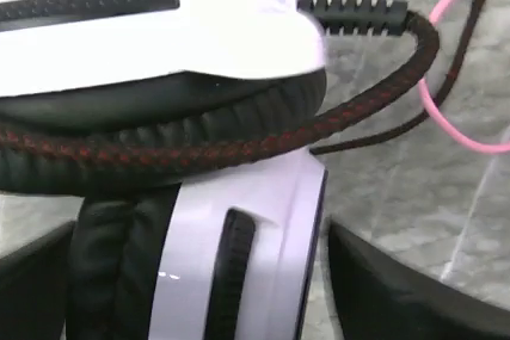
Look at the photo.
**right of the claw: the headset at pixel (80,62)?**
no

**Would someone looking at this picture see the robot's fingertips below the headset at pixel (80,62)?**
yes

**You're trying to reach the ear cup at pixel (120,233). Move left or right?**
left

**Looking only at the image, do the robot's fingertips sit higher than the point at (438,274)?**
yes

